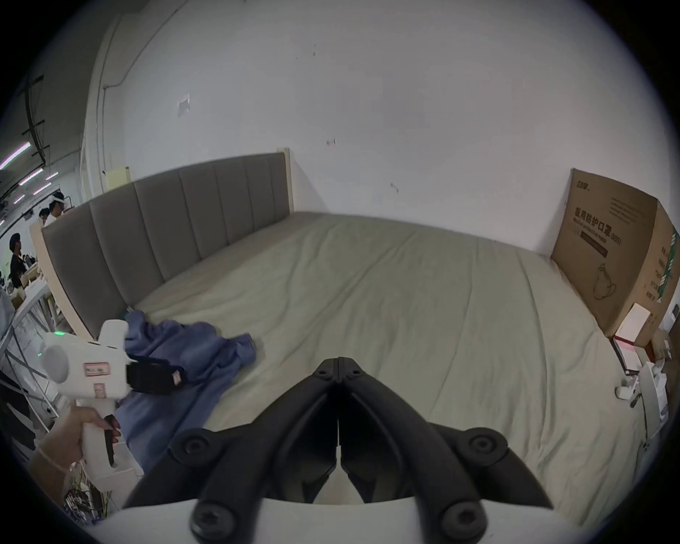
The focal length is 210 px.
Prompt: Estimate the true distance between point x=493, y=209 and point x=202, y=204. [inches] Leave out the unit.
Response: 47.8

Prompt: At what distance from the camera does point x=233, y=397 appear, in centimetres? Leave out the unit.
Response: 25.1

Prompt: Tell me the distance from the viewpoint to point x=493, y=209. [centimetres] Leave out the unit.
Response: 76.8

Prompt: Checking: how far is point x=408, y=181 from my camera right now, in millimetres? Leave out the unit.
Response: 878

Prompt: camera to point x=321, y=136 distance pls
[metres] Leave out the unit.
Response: 0.910

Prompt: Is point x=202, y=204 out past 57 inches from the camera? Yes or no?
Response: no

